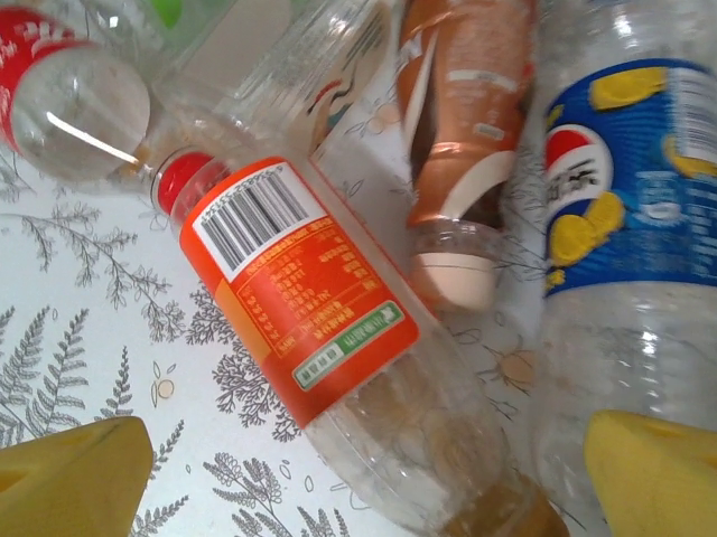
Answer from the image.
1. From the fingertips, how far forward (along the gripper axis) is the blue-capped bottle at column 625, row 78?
Estimated 8.4 cm.
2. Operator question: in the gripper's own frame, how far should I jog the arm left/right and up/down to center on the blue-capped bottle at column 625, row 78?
You'd move 8.6 cm to the right and 6.8 cm up.
